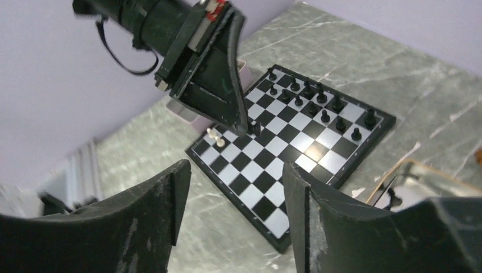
- How far away is the board @ [298, 139] from the hand's fingertips? (Unit: centimeters) Leave out the unit.
= 30.6
